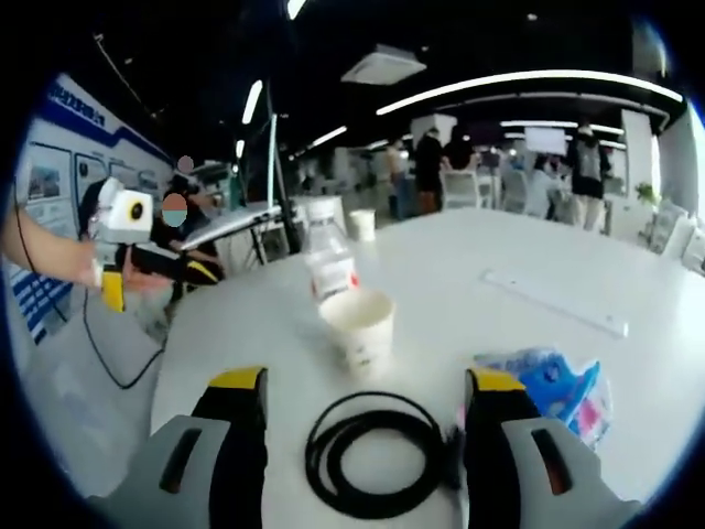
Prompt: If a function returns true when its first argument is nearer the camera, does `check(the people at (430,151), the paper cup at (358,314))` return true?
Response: No.

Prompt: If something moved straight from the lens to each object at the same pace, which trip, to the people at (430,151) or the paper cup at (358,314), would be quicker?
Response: The paper cup.

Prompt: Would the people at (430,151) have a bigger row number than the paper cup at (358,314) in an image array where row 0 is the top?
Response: No.

